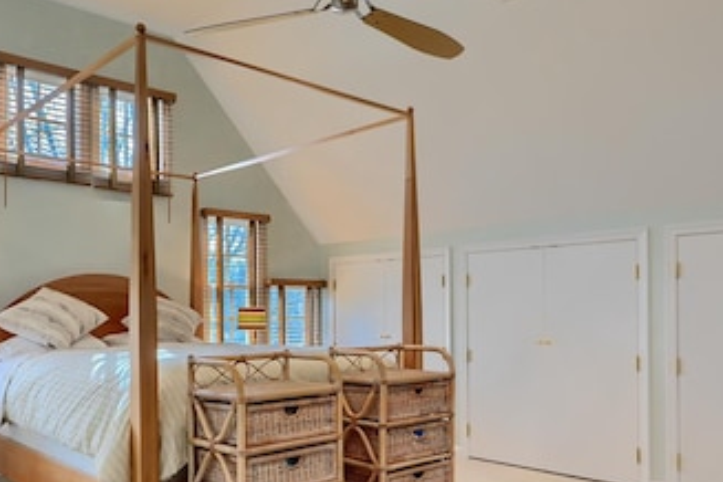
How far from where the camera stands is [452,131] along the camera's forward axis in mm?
4683

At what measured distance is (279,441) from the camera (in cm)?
235

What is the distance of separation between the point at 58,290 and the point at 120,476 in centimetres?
240

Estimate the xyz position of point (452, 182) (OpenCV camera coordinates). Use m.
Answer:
(0.67, -0.42, 5.03)

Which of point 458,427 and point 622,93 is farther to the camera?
point 458,427

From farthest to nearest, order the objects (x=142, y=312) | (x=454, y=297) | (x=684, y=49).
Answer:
1. (x=454, y=297)
2. (x=684, y=49)
3. (x=142, y=312)

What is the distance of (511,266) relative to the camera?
5.02m

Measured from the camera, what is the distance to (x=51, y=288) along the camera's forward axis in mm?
4259

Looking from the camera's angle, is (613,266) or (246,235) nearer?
(613,266)

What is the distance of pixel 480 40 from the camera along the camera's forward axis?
404 centimetres

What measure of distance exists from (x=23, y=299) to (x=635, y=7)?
400 centimetres

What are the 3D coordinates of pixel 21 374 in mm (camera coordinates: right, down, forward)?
(-1861, 729, 3285)

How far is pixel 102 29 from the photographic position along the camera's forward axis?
492 cm

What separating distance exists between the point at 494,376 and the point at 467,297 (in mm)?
672

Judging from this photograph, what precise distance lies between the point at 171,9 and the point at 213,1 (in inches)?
17.4

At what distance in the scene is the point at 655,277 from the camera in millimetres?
4353

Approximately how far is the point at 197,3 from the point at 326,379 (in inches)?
120

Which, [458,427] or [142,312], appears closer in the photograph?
[142,312]

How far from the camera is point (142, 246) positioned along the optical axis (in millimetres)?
2384

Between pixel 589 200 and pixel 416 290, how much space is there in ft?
5.85

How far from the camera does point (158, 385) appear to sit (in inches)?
94.6

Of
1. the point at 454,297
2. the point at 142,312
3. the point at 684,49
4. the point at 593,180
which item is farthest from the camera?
the point at 454,297

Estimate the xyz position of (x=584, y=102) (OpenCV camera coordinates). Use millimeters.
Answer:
(1306, -790, 4066)
